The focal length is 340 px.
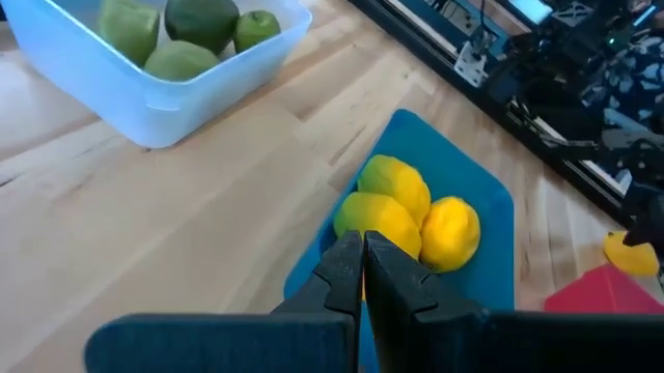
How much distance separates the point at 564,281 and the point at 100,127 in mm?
466

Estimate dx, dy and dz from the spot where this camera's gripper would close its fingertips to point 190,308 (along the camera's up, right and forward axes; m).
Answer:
(-0.045, -0.088, 0.071)

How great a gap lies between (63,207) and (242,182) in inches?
4.05

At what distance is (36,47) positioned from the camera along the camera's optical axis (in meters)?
0.20

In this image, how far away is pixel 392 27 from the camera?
21.55 inches

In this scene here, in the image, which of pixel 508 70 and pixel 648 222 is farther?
pixel 508 70

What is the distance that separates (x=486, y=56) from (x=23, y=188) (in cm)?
72.2

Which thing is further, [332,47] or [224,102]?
[332,47]

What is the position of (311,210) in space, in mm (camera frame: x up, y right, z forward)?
(-16, -17, 260)

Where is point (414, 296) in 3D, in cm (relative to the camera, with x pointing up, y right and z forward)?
(-2.0, 1.5, 6.3)

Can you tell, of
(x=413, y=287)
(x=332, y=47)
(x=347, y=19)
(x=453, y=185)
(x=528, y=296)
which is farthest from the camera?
(x=347, y=19)

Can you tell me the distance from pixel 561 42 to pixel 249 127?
453mm

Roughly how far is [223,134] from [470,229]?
0.21 metres

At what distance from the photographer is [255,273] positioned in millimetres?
209

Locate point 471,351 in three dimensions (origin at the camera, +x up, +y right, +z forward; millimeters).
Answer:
(-19, 16, 40)

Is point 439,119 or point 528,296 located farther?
point 439,119

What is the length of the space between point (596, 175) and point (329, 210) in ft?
1.85

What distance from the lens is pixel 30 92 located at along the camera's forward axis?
20.4 centimetres

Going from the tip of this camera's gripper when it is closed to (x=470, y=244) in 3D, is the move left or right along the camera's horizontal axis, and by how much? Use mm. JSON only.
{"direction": "right", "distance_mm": 95}

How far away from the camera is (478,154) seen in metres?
0.46

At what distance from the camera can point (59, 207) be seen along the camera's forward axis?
0.18m

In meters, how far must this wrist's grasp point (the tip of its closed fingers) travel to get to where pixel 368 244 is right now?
0.02

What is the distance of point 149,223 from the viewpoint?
0.641 feet

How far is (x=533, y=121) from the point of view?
0.57m

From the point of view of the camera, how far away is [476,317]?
3.9 centimetres

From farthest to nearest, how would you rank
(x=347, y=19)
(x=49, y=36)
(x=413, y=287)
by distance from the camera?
1. (x=347, y=19)
2. (x=49, y=36)
3. (x=413, y=287)

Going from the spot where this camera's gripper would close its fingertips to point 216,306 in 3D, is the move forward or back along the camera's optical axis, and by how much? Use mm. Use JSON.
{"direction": "forward", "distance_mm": 78}
